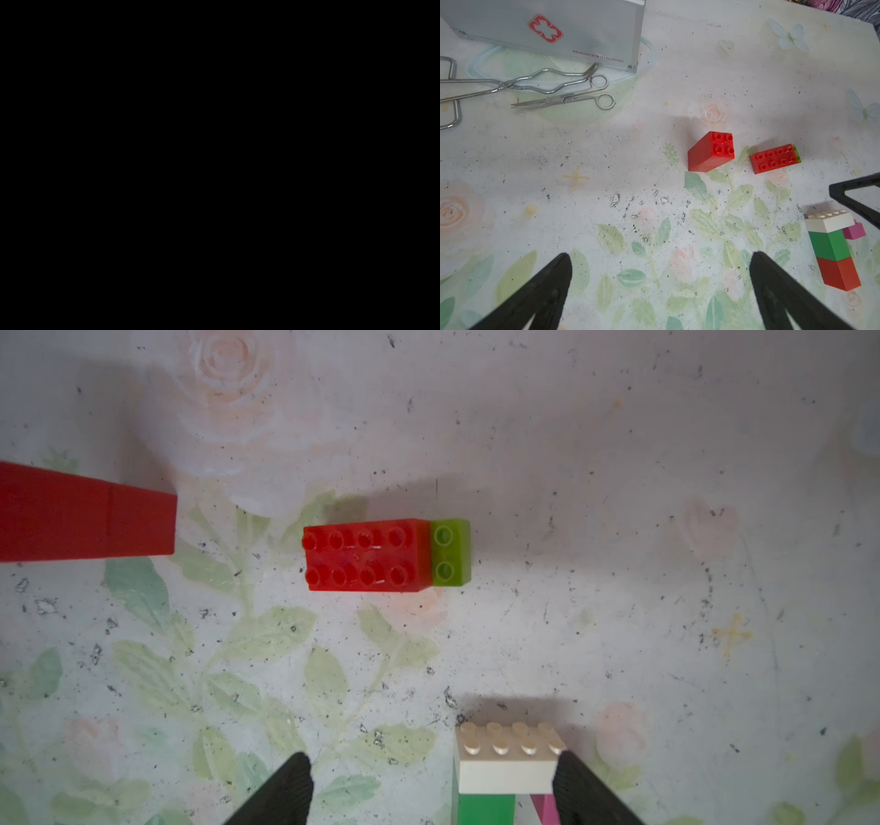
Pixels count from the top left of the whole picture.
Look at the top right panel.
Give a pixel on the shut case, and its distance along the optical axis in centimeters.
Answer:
[590,37], 25.1 centimeters

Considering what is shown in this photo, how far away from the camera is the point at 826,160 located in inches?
14.30

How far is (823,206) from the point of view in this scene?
0.334 metres

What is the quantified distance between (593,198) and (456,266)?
0.152m

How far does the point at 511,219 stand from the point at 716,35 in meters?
0.459

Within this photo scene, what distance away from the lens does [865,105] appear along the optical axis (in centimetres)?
43.2

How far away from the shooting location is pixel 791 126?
0.364 m

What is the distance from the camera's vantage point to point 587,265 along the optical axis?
0.235 m

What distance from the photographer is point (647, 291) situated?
0.243 m

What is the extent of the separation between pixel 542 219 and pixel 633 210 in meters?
0.112

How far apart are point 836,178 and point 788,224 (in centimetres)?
15.5

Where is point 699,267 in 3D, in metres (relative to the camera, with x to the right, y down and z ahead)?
(0.055, 0.134, 0.263)

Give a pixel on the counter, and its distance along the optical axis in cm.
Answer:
[576, 171], 25.7 cm

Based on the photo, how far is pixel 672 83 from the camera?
0.326m

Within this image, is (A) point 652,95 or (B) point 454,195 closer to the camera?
(B) point 454,195

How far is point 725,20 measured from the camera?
397mm

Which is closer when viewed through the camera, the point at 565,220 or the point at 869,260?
the point at 565,220

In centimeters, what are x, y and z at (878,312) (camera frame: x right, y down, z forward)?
(36.4, 22.8, 30.9)

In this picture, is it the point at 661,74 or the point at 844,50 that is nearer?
the point at 661,74

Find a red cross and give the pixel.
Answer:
[545, 28]
